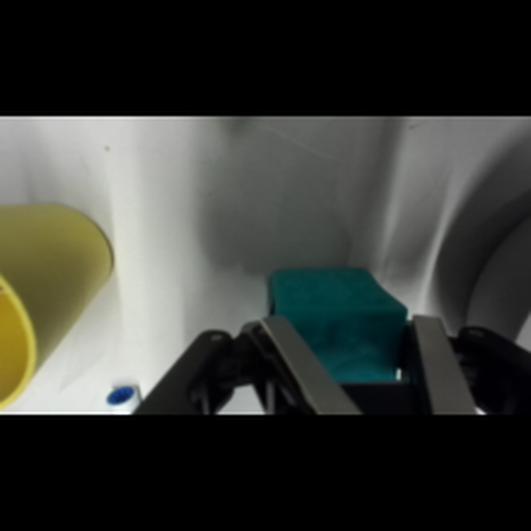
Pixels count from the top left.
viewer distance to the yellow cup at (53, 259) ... 11.5 cm.
